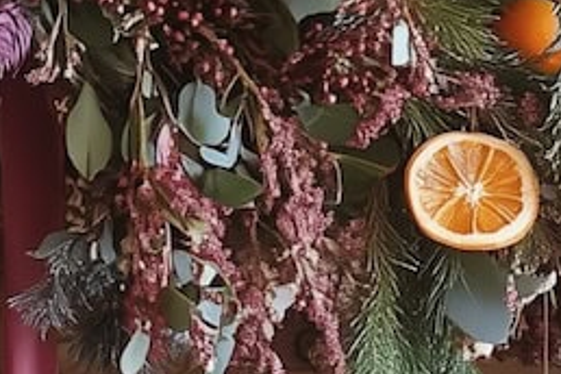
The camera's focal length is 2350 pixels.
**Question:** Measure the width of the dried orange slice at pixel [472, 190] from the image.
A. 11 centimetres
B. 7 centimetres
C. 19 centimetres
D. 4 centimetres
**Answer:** B.

